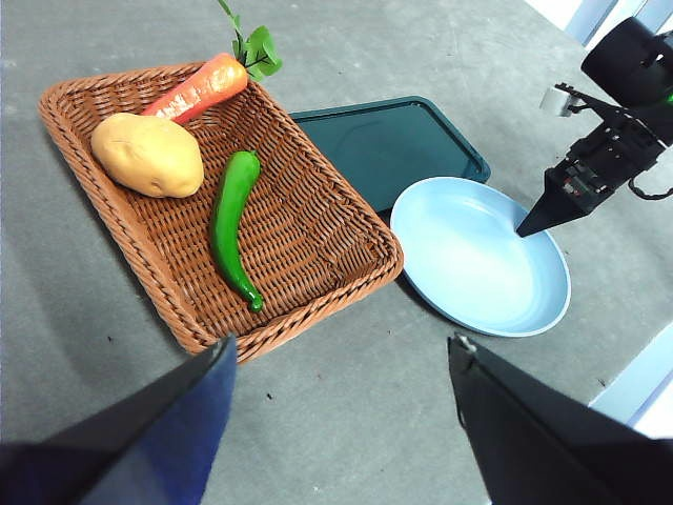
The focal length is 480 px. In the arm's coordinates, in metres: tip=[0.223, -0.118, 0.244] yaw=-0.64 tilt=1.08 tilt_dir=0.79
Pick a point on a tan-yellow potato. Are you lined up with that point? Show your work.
Tan-yellow potato: pixel (148, 156)
Where the gripper would land if it went straight down: below the image
Gap right in the image ≈ -0.118 m
Gap up in the image ≈ 0.236 m
Image right, in the arm's axes = (cos(yaw), sin(yaw)) = (cos(-0.64), sin(-0.64)) = (0.802, -0.597)
Image up, in the arm's axes = (-sin(yaw), cos(yaw)) = (0.597, 0.802)
Move = gap right × image right + gap up × image up = -0.118 × (0.802, -0.597) + 0.236 × (0.597, 0.802) = (0.046, 0.260) m
Target = tip + move = (0.223, -0.118) + (0.046, 0.260) = (0.269, 0.142) m
Length of the move = √(0.046² + 0.260²) = 0.264 m
Lined up (within 0.02 m)? 0.264 ≥ 0.02, so no
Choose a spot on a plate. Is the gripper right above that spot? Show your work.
Plate: pixel (472, 263)
Where the gripper would land if it went straight down: below the image
Gap right in the image ≈ 0.199 m
Gap up in the image ≈ 0.255 m
Image right, in the arm's axes = (cos(yaw), sin(yaw)) = (cos(-0.64), sin(-0.64)) = (0.802, -0.597)
Image up, in the arm's axes = (-sin(yaw), cos(yaw)) = (0.597, 0.802)
Move = gap right × image right + gap up × image up = 0.199 × (0.802, -0.597) + 0.255 × (0.597, 0.802) = (0.312, 0.086) m
Target = tip + move = (0.223, -0.118) + (0.312, 0.086) = (0.535, -0.032) m
Length of the move = √(0.312² + 0.086²) = 0.324 m
Lined up (within 0.02 m)? 0.324 ≥ 0.02, so no
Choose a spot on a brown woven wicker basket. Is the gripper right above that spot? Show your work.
Brown woven wicker basket: pixel (326, 243)
Where the gripper would land if it went straight down: below the image
Gap right in the image ≈ 0.036 m
Gap up in the image ≈ 0.225 m
Image right, in the arm's axes = (cos(yaw), sin(yaw)) = (cos(-0.64), sin(-0.64)) = (0.802, -0.597)
Image up, in the arm's axes = (-sin(yaw), cos(yaw)) = (0.597, 0.802)
Move = gap right × image right + gap up × image up = 0.036 × (0.802, -0.597) + 0.225 × (0.597, 0.802) = (0.163, 0.159) m
Target = tip + move = (0.223, -0.118) + (0.163, 0.159) = (0.386, 0.041) m
Length of the move = √(0.163² + 0.159²) = 0.228 m
Lined up (within 0.02 m)? 0.228 ≥ 0.02, so no
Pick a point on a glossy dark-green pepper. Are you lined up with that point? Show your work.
Glossy dark-green pepper: pixel (232, 226)
Where the gripper would land if it went straight down: below the image
Gap right in the image ≈ -0.047 m
Gap up in the image ≈ 0.213 m
Image right, in the arm's axes = (cos(yaw), sin(yaw)) = (cos(-0.64), sin(-0.64)) = (0.802, -0.597)
Image up, in the arm's axes = (-sin(yaw), cos(yaw)) = (0.597, 0.802)
Move = gap right × image right + gap up × image up = -0.047 × (0.802, -0.597) + 0.213 × (0.597, 0.802) = (0.089, 0.199) m
Target = tip + move = (0.223, -0.118) + (0.089, 0.199) = (0.312, 0.081) m
Length of the move = √(0.089² + 0.199²) = 0.218 m
Lined up (within 0.02 m)? 0.218 ≥ 0.02, so no
